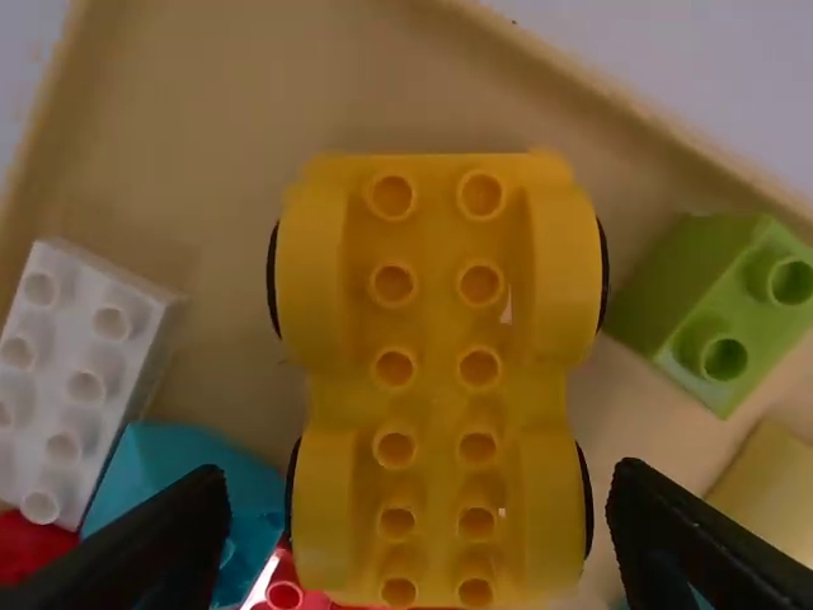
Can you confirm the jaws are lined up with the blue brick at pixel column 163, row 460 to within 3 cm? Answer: No.
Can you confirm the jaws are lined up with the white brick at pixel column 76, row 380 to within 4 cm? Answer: No.
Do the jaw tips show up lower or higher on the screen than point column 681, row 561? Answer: Higher.
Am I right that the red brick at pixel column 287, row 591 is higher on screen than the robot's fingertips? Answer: No.
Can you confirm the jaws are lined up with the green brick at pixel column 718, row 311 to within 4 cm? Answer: No.
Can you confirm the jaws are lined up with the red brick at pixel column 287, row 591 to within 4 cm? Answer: No.
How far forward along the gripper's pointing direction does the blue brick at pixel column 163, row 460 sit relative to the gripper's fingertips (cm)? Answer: 1.4 cm.
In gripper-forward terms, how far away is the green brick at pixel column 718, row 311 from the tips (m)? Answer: 0.013 m.
